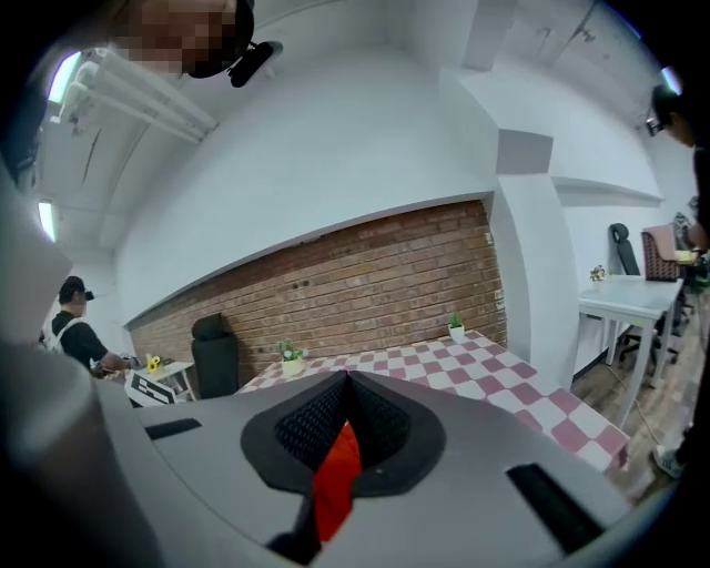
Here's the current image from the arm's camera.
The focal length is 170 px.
nearer of the surface at x=317, y=199 and the surface at x=214, y=307: the surface at x=317, y=199
distance from camera to the surface at x=345, y=143: 0.712 m
the surface at x=215, y=320 depth (from camera): 0.965 m
3D distance between the surface at x=214, y=307 and the surface at x=345, y=143: 1.425 m
the surface at x=296, y=331 depth value: 0.967 m
the surface at x=375, y=296 vs the surface at x=217, y=302 nearer: the surface at x=375, y=296
